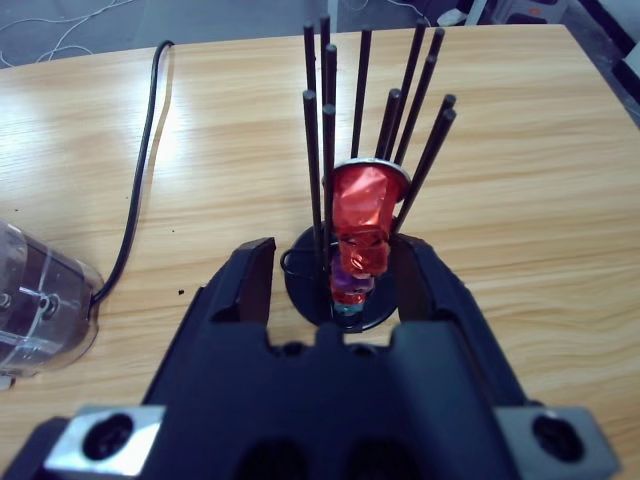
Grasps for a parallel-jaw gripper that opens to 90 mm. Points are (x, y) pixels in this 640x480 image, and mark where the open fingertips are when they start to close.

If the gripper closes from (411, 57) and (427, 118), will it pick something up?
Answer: No

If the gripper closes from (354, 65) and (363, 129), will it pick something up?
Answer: Yes

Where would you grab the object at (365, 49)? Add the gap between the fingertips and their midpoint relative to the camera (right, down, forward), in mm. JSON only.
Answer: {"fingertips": [[336, 93], [383, 97]], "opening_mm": 27, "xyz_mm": [18, -90, 168]}

